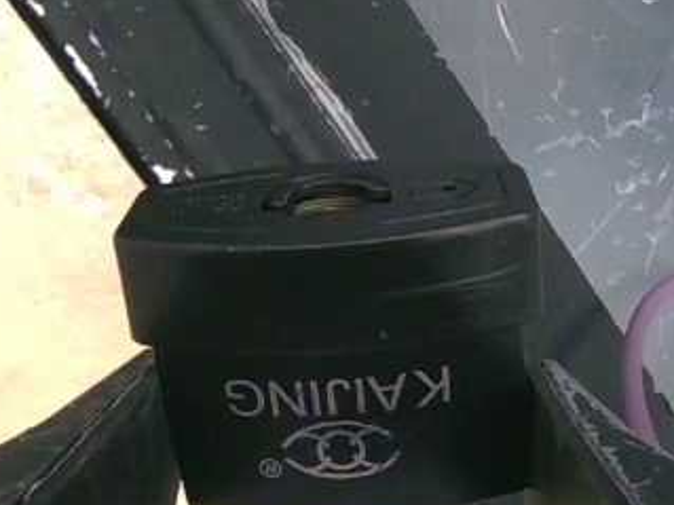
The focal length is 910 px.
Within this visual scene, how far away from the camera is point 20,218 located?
28.0 cm

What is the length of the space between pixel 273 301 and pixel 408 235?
19 mm

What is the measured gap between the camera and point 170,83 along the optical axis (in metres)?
0.297

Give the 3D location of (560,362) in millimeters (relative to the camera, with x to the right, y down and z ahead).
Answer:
(84, 41, 334)

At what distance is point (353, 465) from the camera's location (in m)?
0.127

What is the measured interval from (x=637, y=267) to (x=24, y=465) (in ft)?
0.968

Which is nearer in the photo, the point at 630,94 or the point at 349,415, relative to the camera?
the point at 349,415

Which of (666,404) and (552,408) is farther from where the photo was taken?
(666,404)

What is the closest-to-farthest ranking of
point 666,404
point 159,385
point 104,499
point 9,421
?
1. point 104,499
2. point 159,385
3. point 9,421
4. point 666,404

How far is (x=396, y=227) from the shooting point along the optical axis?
0.378 feet

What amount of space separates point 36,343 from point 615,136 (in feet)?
0.743

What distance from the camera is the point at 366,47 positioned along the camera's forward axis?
0.319m

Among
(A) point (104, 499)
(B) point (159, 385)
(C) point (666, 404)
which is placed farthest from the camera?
(C) point (666, 404)

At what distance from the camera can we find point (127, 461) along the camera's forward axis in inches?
4.46

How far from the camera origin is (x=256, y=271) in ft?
0.379

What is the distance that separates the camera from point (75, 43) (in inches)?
11.35

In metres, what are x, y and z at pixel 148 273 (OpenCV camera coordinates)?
(-0.024, 0.003, 0.121)

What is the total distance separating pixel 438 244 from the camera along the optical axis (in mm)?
114

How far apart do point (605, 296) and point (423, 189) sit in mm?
240

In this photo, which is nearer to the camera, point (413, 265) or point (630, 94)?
point (413, 265)

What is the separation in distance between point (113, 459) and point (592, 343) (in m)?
0.262

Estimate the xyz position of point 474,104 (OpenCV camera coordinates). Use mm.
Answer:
(51, -55, 332)
